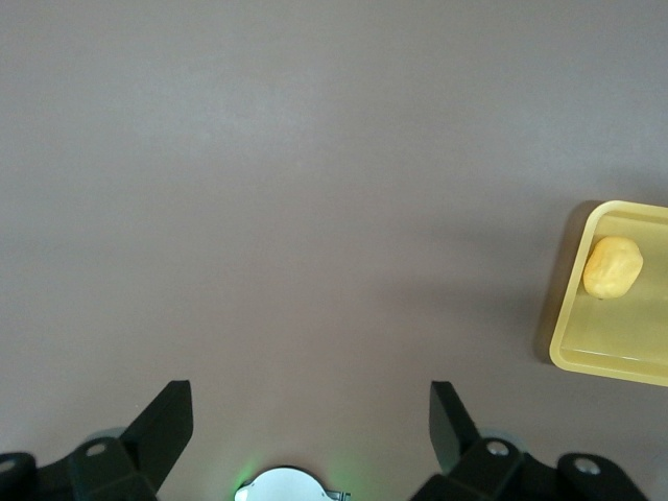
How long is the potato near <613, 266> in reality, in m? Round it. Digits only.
0.09
